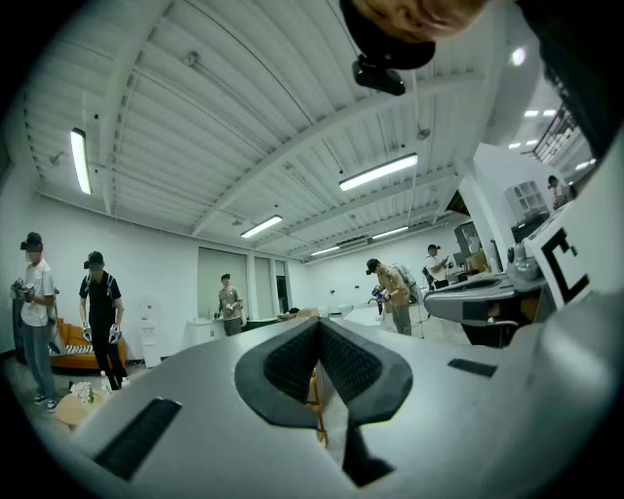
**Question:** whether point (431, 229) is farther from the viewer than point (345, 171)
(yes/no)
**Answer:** yes

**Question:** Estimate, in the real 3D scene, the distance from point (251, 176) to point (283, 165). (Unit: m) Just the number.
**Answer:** 0.46

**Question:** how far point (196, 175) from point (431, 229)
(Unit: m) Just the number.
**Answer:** 6.33

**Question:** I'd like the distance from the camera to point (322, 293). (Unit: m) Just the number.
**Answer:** 5.50

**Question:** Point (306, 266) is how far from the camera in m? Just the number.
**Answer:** 5.63

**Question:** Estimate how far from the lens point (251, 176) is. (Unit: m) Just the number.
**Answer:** 1.74

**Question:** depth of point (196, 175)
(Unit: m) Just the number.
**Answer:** 1.63

